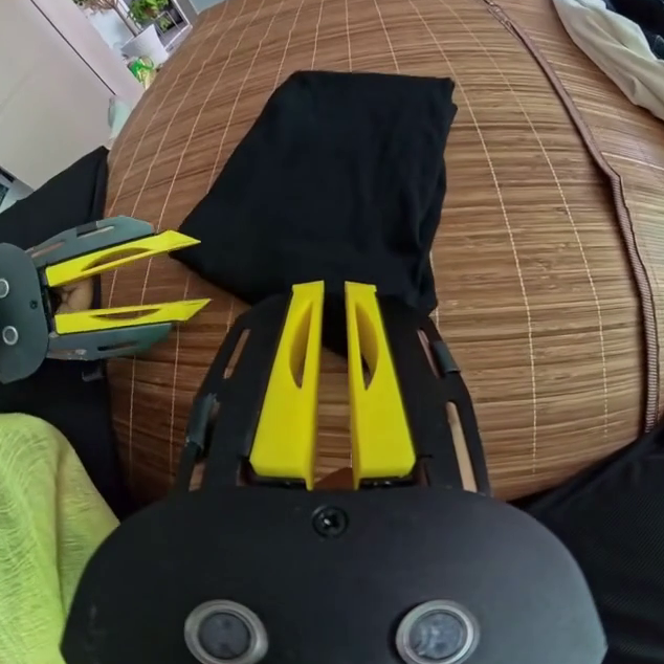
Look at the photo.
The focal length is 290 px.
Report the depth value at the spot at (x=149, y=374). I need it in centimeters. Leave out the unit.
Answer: 28.1
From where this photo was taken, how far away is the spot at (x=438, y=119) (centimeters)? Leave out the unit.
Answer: 22.3
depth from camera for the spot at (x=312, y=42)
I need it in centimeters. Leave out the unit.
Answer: 34.3
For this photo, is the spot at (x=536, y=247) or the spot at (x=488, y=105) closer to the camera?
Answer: spot at (x=536, y=247)
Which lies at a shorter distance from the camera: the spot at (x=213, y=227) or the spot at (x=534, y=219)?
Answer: spot at (x=534, y=219)
